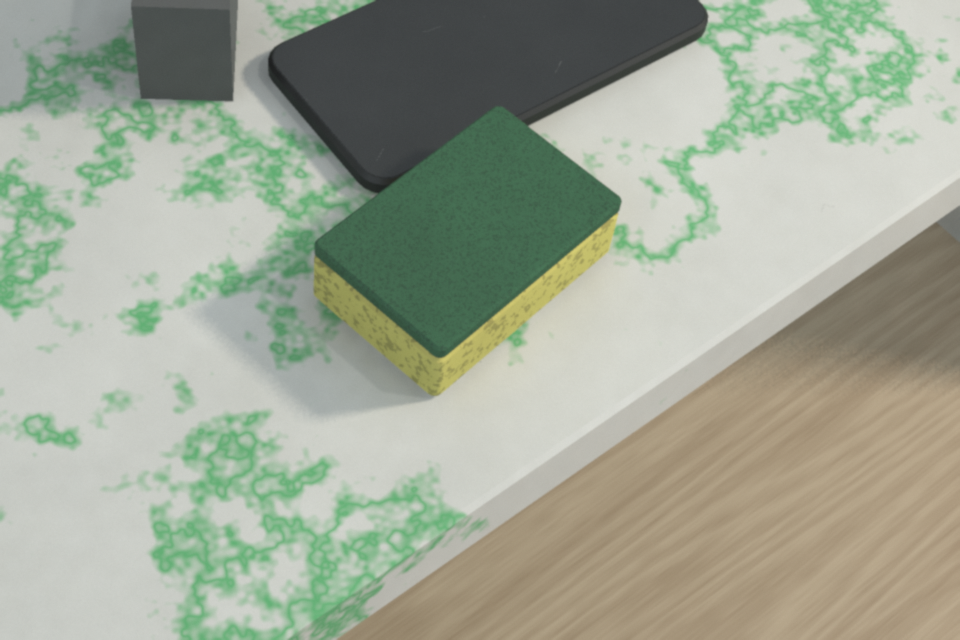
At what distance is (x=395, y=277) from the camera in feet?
1.751

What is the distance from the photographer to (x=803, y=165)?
0.616 meters

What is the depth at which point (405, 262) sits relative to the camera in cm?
53.7

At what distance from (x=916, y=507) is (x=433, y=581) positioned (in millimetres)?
385

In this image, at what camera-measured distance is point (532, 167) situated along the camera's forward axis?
565 mm

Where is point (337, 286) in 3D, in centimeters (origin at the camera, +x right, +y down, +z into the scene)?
(-4.6, -1.1, 54.4)

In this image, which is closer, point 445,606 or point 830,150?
point 830,150

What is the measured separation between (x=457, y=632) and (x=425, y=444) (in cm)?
70.6

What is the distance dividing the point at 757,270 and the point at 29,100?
26.5 cm

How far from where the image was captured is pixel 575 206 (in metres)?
0.557

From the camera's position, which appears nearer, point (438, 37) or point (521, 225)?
point (521, 225)

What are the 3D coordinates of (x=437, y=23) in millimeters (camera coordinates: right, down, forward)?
(-16, -111, 628)

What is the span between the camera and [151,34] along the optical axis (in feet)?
1.895

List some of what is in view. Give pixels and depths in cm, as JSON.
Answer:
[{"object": "phone", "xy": [462, 68], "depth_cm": 61.6}]

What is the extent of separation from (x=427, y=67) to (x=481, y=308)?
12.4cm

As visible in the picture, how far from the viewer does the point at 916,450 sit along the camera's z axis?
52.80 inches

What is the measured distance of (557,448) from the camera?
53.9cm
